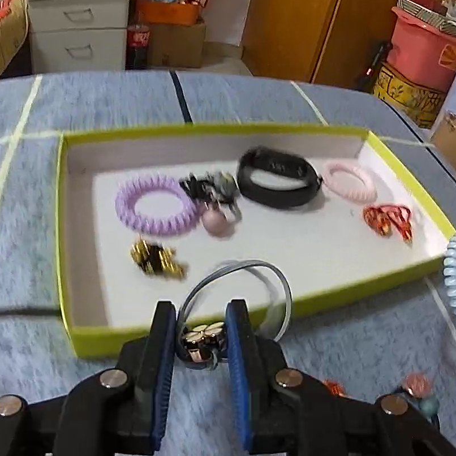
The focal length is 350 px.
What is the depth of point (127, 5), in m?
1.083
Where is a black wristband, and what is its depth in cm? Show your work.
Pixel: (268, 160)
Edge pixels: (238, 169), (319, 190)
Span in the image = sqrt((319 - 238)^2 + (190 - 169)^2) = 84 px
True span ≈ 6.5 cm
Depth = focal length * true span / span in the image = 350 * 6.5 / 84 = 27.1 cm
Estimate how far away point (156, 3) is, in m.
1.292
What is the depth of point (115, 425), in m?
0.066
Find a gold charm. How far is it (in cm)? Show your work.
Pixel: (155, 259)
Edge pixels: (130, 251), (185, 270)
Span in the image = sqrt((185 - 130)^2 + (270 - 251)^2) = 58 px
True span ≈ 3.3 cm
Depth = focal length * true span / span in the image = 350 * 3.3 / 58 = 19.9 cm
